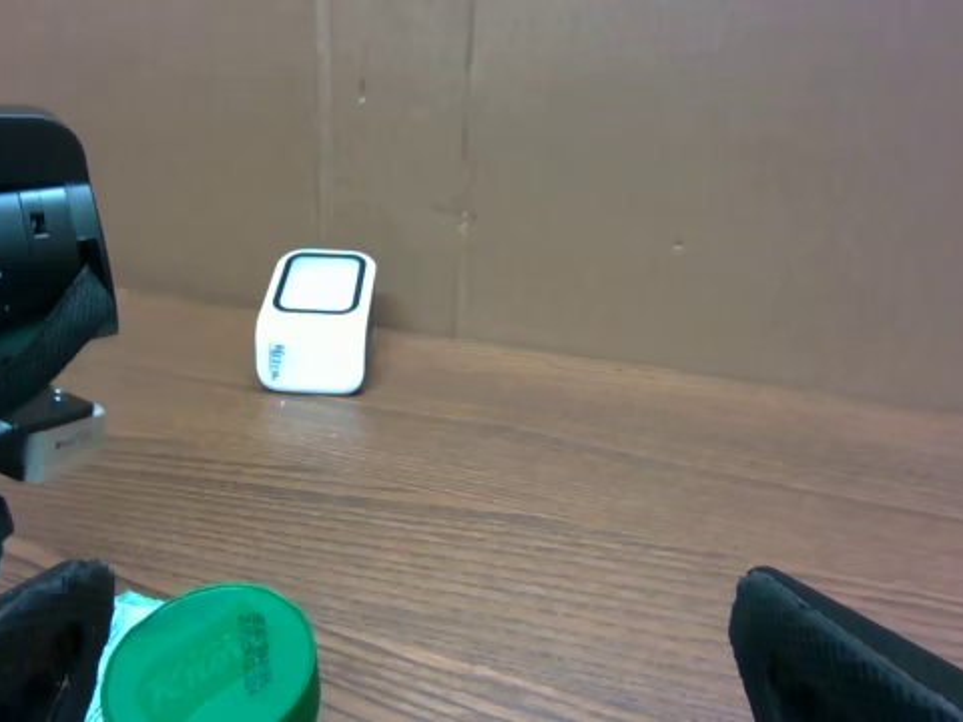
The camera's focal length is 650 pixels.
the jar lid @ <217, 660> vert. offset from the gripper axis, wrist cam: Down 10 cm.
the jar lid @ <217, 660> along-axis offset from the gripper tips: 8 cm.
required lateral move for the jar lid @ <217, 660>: Left.
